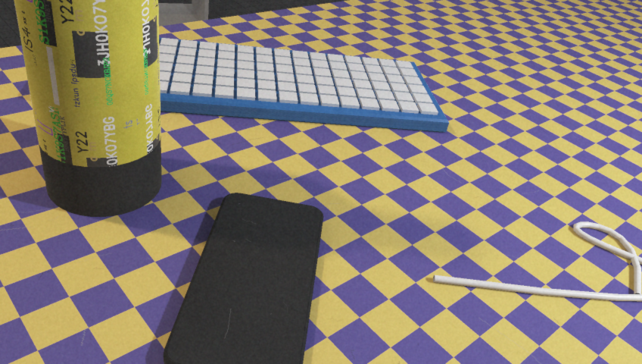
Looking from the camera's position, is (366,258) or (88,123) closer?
(88,123)

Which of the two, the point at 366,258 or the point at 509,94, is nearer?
the point at 366,258

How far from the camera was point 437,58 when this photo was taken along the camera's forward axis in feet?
2.224

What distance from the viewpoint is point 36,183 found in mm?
383

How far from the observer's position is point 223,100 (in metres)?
0.486

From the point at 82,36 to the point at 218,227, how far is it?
0.139 meters

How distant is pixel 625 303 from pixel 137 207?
1.097ft

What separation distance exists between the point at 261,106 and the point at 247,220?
149 millimetres

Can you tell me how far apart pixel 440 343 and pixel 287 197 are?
153 millimetres

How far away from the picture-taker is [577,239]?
1.392 ft

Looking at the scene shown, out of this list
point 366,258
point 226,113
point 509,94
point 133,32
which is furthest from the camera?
point 509,94

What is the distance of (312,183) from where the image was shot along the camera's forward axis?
0.431 meters

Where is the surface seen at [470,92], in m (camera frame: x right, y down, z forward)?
(0.164, -0.098, 0.612)

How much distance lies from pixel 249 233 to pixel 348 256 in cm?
6.7

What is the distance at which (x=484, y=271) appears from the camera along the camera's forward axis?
0.379 m

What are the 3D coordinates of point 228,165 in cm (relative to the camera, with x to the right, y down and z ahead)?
(-7.2, -1.3, 43.3)

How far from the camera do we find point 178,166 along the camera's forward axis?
16.63 inches

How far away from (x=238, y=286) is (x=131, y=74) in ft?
0.446

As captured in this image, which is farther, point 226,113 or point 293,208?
point 226,113

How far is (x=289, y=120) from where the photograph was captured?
499mm

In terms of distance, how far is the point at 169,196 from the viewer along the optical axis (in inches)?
15.44

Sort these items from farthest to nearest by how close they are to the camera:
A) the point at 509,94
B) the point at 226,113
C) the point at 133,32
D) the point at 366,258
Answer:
the point at 509,94 > the point at 226,113 > the point at 366,258 > the point at 133,32

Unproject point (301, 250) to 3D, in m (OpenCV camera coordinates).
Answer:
(-0.012, 0.044, 0.356)
